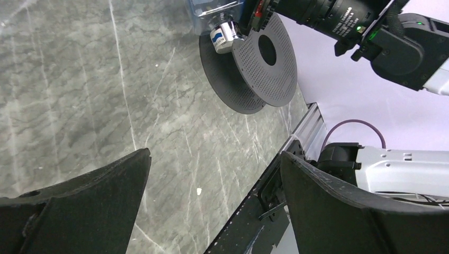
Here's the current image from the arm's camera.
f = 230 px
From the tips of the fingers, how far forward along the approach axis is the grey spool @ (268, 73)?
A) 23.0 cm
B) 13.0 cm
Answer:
A
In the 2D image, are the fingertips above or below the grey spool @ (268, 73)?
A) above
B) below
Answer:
B
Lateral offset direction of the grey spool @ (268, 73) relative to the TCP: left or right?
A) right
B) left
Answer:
A
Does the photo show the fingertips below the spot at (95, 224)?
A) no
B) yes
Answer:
A
